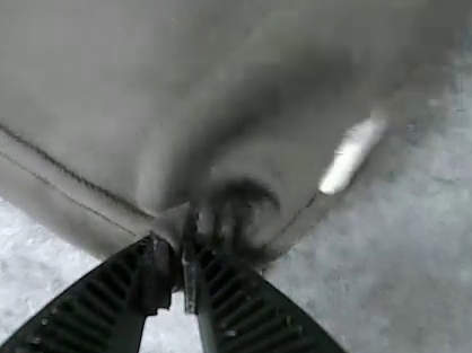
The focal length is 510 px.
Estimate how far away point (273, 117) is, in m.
0.153
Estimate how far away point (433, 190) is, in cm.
16.3
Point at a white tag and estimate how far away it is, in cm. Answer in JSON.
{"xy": [351, 152], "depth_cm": 15.1}
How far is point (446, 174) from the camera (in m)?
0.161
